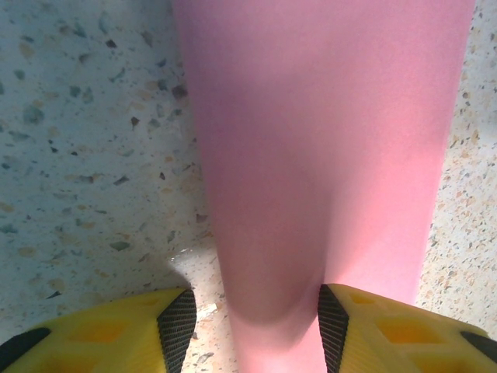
distance from camera to the paler pink strip? Answer in m.
=> 0.077 m
How far is the paler pink strip displaced sideways from the gripper fingers? Answer in m.
=> 0.018 m to the right
